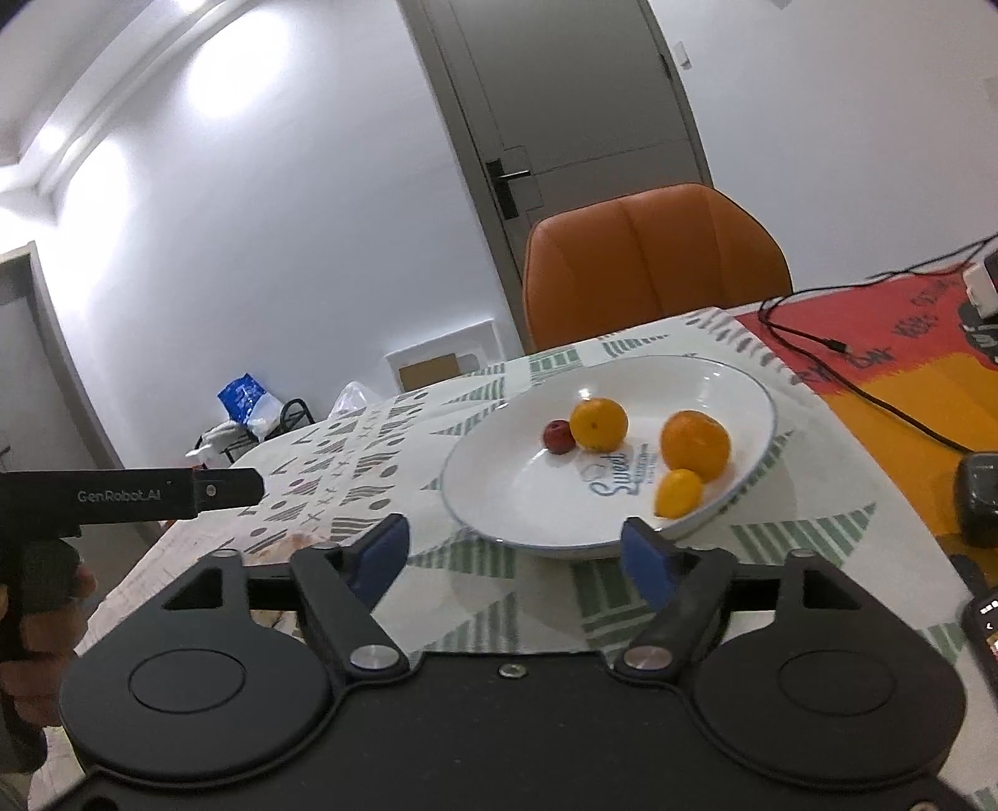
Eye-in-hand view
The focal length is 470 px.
| dist the small yellow fruit at column 680, row 491 to the small orange at column 597, row 423 | 87 millimetres. |
| width of the small orange at column 597, row 423 | 39 millimetres. |
| the small orange at column 597, row 423 distance from lens | 300 millimetres. |
